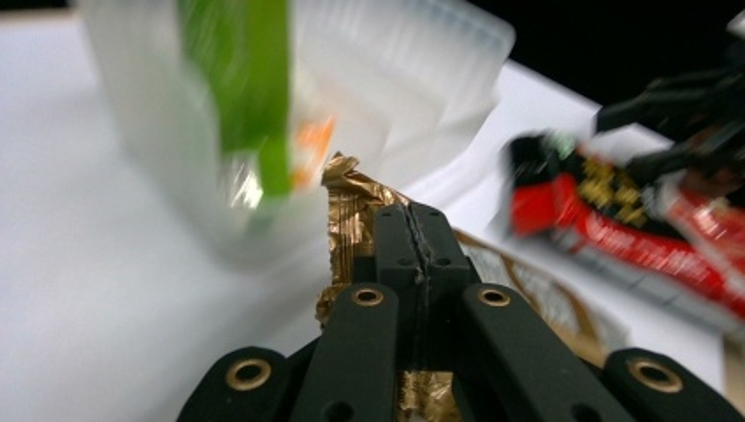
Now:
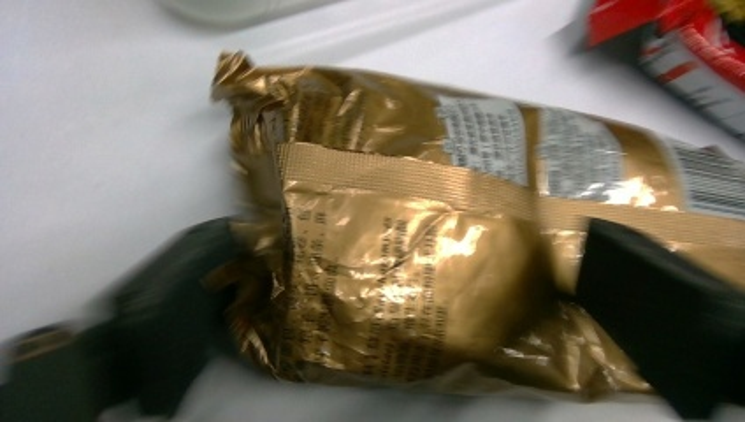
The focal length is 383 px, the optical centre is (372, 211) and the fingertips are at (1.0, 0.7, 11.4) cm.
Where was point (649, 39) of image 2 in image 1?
[554, 230]
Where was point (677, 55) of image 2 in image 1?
[572, 237]
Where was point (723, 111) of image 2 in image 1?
[614, 272]
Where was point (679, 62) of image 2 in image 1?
[574, 242]
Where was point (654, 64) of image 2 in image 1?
[561, 243]
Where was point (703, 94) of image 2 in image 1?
[597, 262]
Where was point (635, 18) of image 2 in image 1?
[542, 219]
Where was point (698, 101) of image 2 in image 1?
[596, 266]
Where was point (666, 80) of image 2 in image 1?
[571, 254]
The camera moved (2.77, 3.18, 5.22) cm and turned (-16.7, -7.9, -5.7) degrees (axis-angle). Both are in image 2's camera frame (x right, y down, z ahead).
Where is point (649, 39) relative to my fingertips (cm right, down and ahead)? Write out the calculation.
Match in image 1: (554, 230)
Lens distortion: small
With the camera's turn undone = (554, 230) rotated by (16.7, 7.9, 5.7) degrees = (632, 137)
Parallax in y = 137 - 39 = 98 px
Pixels from centre = 137 - 211 = -74 px
Depth = (focal length * move down - pixels from centre * move ahead) / parallax = (383 * 3.18 - (-74) * 5.22) / 98 = (1217.94 - (-386.28)) / 98 = 1604.22 / 98 = 16.4 cm
Right of the camera: about 12.0 cm
Down from the camera: about -7.5 cm
Offset = (right, down, depth) - fingertips = (12.0, -7.5, 16.4) - (1.0, 0.7, 11.4) = (11.0, -8.2, 5.0) cm
Between the fingers? no
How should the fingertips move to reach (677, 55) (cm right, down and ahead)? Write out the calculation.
Match in image 1: (572, 237)
Lens distortion: small
With the camera's turn undone = (572, 237) rotated by (16.7, 7.9, 5.7) degrees = (651, 146)
Parallax in y = 146 - 55 = 91 px
Pixels from centre = 146 - 211 = -65 px
Depth = (focal length * move down - pixels from centre * move ahead) / parallax = (383 * 3.18 - (-65) * 5.22) / 91 = (1217.94 - (-339.3)) / 91 = 1557.24 / 91 = 17.1 cm
Right of the camera: about 13.8 cm
Down from the camera: about -7.1 cm
Offset = (right, down, depth) - fingertips = (13.8, -7.1, 17.1) - (1.0, 0.7, 11.4) = (12.8, -7.8, 5.7) cm
Between the fingers? no
